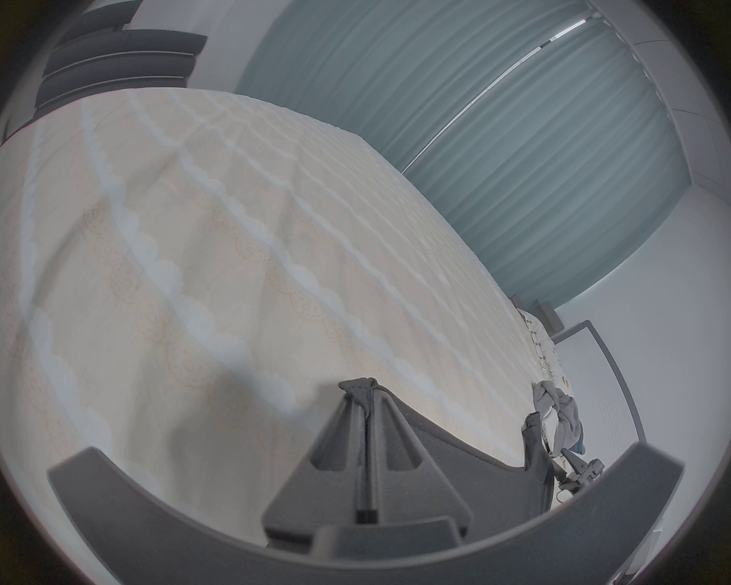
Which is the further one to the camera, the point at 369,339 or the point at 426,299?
the point at 426,299

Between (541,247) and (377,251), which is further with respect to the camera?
(541,247)

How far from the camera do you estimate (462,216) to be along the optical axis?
1210 mm

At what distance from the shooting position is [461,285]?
437 mm

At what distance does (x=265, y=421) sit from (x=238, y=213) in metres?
0.147

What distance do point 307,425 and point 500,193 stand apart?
150.1 centimetres

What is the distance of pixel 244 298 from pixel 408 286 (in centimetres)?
19.4

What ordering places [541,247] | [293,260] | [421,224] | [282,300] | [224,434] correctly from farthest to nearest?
[541,247]
[421,224]
[293,260]
[282,300]
[224,434]

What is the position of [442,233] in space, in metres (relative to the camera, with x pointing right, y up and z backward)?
(0.281, 0.211, -0.661)

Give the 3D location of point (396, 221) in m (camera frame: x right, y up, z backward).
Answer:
(0.064, 0.139, -0.374)

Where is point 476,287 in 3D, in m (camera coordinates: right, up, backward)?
(0.339, 0.015, -0.548)

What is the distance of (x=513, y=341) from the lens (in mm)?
538

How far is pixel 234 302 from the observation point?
0.334 ft

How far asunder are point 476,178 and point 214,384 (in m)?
1.469

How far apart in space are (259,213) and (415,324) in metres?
0.191

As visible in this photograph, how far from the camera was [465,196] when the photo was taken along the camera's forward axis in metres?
1.135

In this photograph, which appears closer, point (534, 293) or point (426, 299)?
point (426, 299)

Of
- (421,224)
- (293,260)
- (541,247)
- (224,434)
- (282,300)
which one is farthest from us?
(541,247)

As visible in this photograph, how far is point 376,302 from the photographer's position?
19.0 cm

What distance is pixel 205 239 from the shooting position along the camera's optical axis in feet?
0.349

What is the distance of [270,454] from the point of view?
0.072m

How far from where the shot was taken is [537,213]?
39.83 inches

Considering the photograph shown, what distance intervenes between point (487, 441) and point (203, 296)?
0.313m
